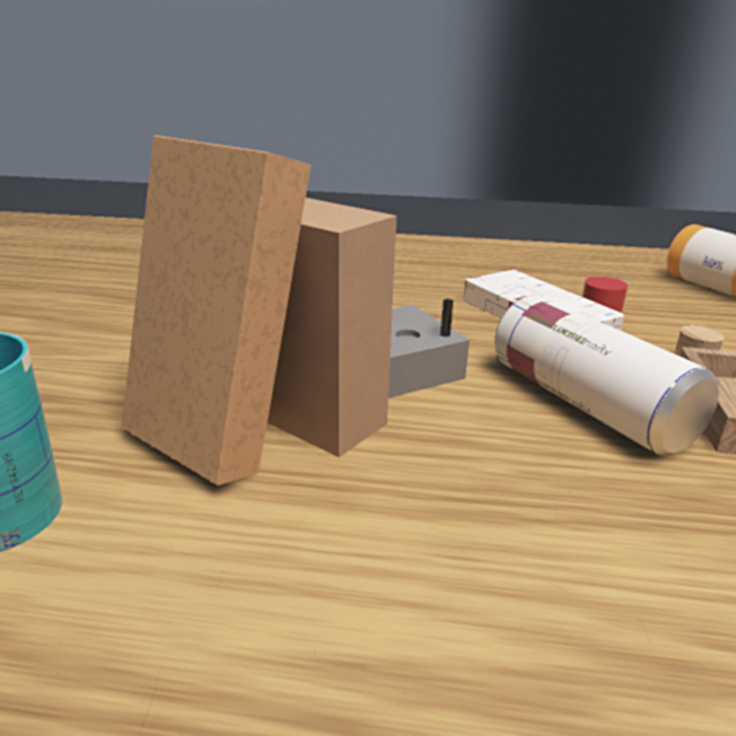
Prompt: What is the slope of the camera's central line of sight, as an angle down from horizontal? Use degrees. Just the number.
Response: 27

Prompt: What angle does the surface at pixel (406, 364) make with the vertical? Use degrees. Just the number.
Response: 0

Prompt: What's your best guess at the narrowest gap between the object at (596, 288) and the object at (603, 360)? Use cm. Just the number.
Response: 11.5

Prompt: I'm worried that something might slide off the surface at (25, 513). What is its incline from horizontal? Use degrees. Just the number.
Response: 88

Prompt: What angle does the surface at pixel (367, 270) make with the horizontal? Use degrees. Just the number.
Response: 90

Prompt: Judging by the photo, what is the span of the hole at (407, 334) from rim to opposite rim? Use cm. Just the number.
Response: 1.7

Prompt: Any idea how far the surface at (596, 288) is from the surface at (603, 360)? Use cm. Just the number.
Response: 20.2

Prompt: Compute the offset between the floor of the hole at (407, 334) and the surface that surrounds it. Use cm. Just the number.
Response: 0.4

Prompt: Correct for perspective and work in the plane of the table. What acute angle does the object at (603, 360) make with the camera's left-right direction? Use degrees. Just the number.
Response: 60

